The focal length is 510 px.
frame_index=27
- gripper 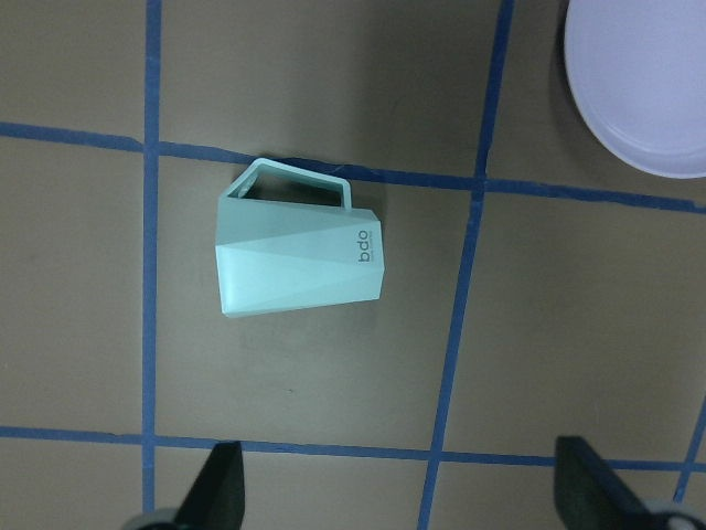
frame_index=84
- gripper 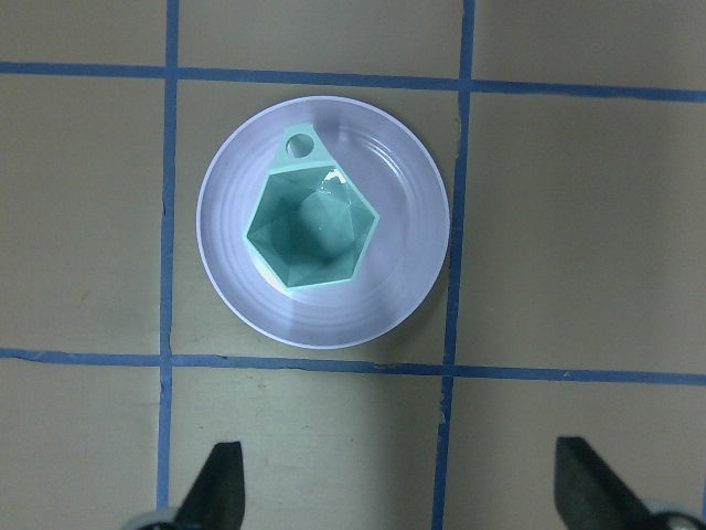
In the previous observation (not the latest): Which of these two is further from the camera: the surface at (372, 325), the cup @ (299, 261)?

the surface at (372, 325)

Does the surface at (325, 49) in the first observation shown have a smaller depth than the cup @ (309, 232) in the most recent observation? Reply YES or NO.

YES

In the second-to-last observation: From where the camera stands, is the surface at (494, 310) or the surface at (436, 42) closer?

the surface at (436, 42)

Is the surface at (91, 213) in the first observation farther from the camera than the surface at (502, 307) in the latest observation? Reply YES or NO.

NO

